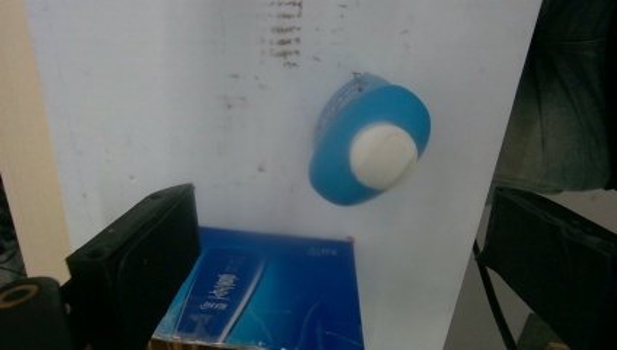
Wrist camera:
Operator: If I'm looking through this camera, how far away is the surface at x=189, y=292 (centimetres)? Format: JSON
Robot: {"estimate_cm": 27.4}
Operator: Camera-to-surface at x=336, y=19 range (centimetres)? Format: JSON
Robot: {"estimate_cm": 30.4}
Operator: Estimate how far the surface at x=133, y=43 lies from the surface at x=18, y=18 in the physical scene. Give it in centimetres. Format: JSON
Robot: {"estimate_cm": 12.2}
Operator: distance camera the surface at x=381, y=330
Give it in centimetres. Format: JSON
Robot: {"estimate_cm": 41.7}
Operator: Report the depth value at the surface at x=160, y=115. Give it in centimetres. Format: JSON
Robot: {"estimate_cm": 34.5}
